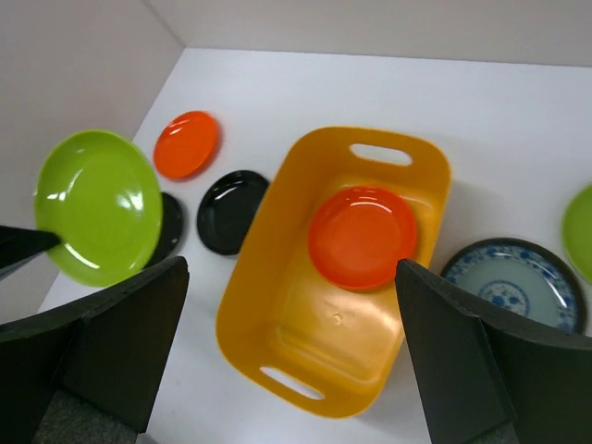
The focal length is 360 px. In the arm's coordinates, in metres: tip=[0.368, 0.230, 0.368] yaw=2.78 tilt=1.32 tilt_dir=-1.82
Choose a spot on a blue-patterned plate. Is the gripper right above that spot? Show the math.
Blue-patterned plate: at (516, 275)
Where the gripper would land: (411, 345)
Error right in the image ≈ 0.129 m
Error up in the image ≈ 0.074 m
Image right, in the arm's axes = (cos(yaw), sin(yaw)) = (cos(2.78), sin(2.78)) = (-0.935, 0.354)
Image up, in the arm's axes = (-sin(yaw), cos(yaw)) = (-0.354, -0.935)
Move = error right * image right + error up * image up = 0.129 * (-0.935, 0.354) + 0.074 * (-0.354, -0.935) = (-0.147, -0.024) m
Goal = tip + move = (0.368, 0.230) + (-0.147, -0.024) = (0.221, 0.206) m
Length of the move = sqrt((-0.147)^2 + (-0.024)^2) = 0.149 m
Lined up (within 0.02 m)? 0.149 >= 0.02, so no
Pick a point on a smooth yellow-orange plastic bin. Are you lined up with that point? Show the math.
Smooth yellow-orange plastic bin: at (287, 321)
Where the gripper would land: (411, 345)
Error right in the image ≈ -0.166 m
Error up in the image ≈ 0.037 m
Image right, in the arm's axes = (cos(yaw), sin(yaw)) = (cos(2.78), sin(2.78)) = (-0.935, 0.354)
Image up, in the arm's axes = (-sin(yaw), cos(yaw)) = (-0.354, -0.935)
Move = error right * image right + error up * image up = -0.166 * (-0.935, 0.354) + 0.037 * (-0.354, -0.935) = (0.142, -0.093) m
Goal = tip + move = (0.368, 0.230) + (0.142, -0.093) = (0.510, 0.137) m
Length of the move = sqrt(0.142^2 + (-0.093)^2) = 0.170 m
Lined up (within 0.02 m)? 0.170 >= 0.02, so no
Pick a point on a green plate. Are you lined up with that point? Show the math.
Green plate: at (97, 193)
Where the gripper would land: (411, 345)
Error right in the image ≈ -0.254 m
Error up in the image ≈ 0.127 m
Image right, in the arm's axes = (cos(yaw), sin(yaw)) = (cos(2.78), sin(2.78)) = (-0.935, 0.354)
Image up, in the arm's axes = (-sin(yaw), cos(yaw)) = (-0.354, -0.935)
Move = error right * image right + error up * image up = -0.254 * (-0.935, 0.354) + 0.127 * (-0.354, -0.935) = (0.193, -0.209) m
Goal = tip + move = (0.368, 0.230) + (0.193, -0.209) = (0.561, 0.021) m
Length of the move = sqrt(0.193^2 + (-0.209)^2) = 0.284 m
Lined up (within 0.02 m)? 0.284 >= 0.02, so no
